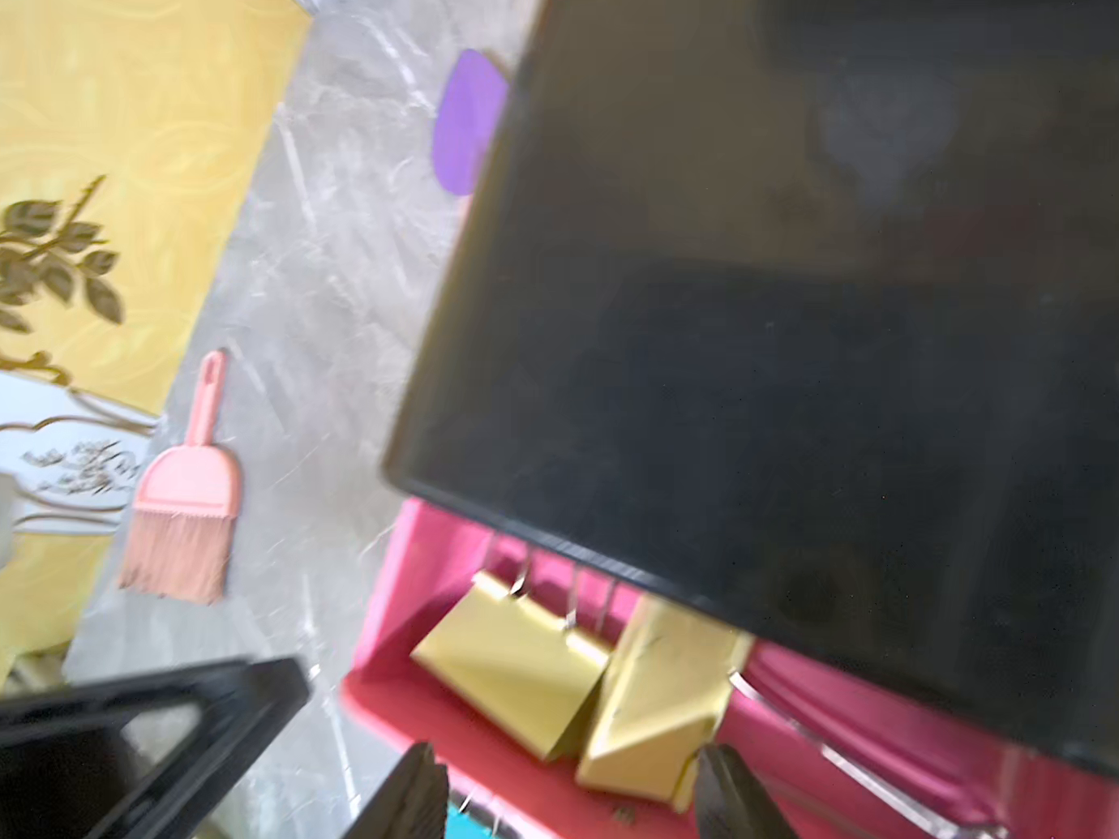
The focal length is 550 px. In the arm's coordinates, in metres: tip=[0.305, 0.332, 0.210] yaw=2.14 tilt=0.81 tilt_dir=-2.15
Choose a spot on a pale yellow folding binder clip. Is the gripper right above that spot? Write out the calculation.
Pale yellow folding binder clip: pixel (666, 692)
Where the gripper would land: (641, 722)
Error right in the picture ≈ 0.007 m
Error up in the picture ≈ 0.007 m
Picture right, in the arm's axes = (cos(yaw), sin(yaw)) = (cos(2.14), sin(2.14)) = (-0.539, 0.842)
Picture up, in the arm's axes = (-sin(yaw), cos(yaw)) = (-0.842, -0.539)
Move = error right × picture right + error up × picture up = 0.007 × (-0.539, 0.842) + 0.007 × (-0.842, -0.539) = (-0.010, 0.002) m
Target = tip + move = (0.305, 0.332) + (-0.010, 0.002) = (0.295, 0.334) m
Length of the move = √((-0.010)² + 0.002²) = 0.010 m
Lined up (within 0.02 m)? 0.010 < 0.02, so yes
